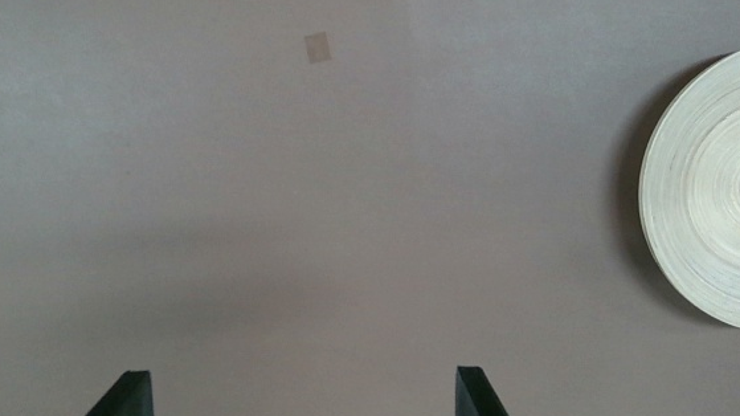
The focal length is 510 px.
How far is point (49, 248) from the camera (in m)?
0.585
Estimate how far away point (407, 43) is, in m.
0.542
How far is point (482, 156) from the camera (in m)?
0.552
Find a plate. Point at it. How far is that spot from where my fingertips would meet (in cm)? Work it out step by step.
Where the fingertips would meet: at (306, 378), depth ≈ 16.4 cm
Plate: at (698, 192), depth ≈ 52.5 cm
Ahead = object depth − fingertip depth = 52.5 − 16.4 = 36.1 cm
Right of the fingertips ≈ 38.2 cm
Down from the fingertips ≈ -5.4 cm
Total distance = √(ahead² + right² + down²) = √(36.1² + 38.2² + (-5.4)²) = 52.8 cm
